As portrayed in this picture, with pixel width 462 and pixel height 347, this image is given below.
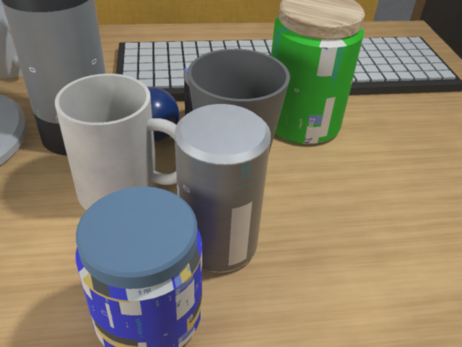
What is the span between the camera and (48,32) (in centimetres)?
39.3

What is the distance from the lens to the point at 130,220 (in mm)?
290

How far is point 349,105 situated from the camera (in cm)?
57.2

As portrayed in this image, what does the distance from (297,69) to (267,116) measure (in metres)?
0.091

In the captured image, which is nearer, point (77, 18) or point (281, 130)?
point (77, 18)

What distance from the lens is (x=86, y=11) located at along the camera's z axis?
0.403m

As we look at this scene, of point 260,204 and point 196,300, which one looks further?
point 260,204

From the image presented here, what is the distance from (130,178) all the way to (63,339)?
13.4cm

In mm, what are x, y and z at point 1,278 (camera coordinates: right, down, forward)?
(-179, 82, 369)

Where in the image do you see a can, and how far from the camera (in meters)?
[223,180], 0.311 meters

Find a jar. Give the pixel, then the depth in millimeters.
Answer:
[141,267], 264 millimeters

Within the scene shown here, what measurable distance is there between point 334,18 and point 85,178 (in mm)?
262

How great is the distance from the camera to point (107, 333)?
306 mm

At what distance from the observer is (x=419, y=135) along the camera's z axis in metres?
0.533

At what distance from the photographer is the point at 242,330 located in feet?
1.133

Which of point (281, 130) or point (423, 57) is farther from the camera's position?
point (423, 57)

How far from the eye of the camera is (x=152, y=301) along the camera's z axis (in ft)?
0.902

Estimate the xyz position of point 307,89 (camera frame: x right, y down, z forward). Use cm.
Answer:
(7.5, -8.2, 46.1)

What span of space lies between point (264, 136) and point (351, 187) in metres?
0.178
